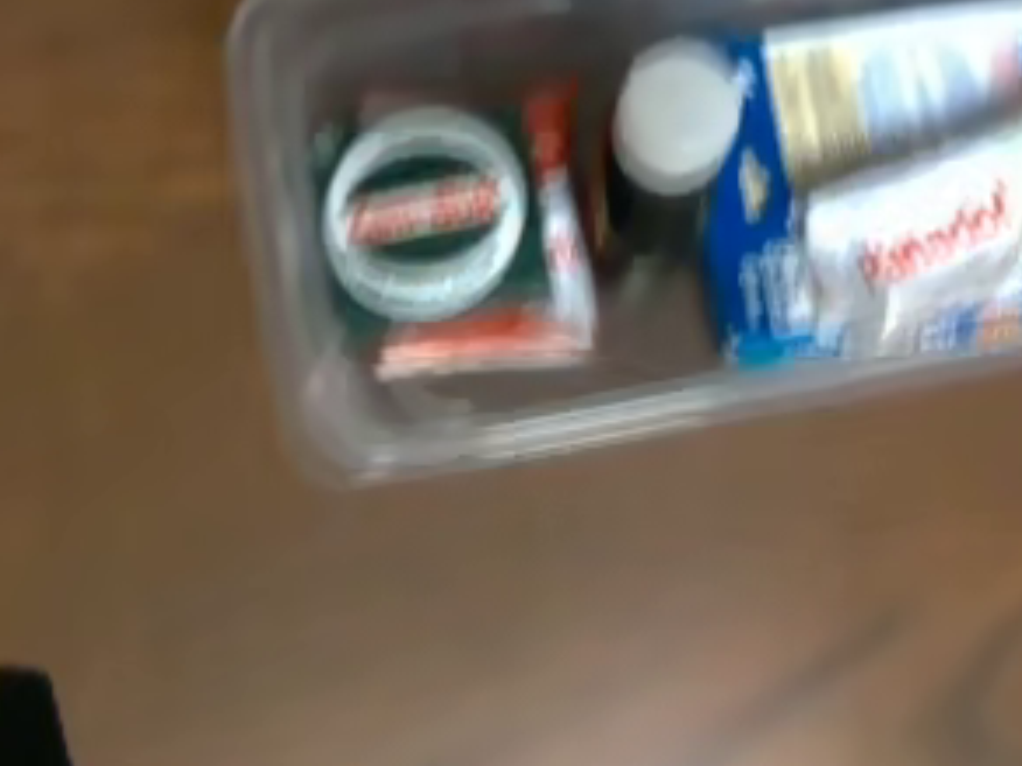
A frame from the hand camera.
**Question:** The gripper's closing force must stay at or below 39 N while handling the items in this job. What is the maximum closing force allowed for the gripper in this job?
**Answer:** The maximum closing force allowed is 39 N.

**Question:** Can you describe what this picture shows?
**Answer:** A blurry view from above shows a container on a brown surface, holding a round green-and-white tin or jar, a white-capped bottle and several colourful packets.

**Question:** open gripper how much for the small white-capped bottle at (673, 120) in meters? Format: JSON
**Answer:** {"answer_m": 0.029}

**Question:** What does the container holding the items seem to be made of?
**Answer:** Clear plastic

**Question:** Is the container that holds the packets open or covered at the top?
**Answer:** Open at the top

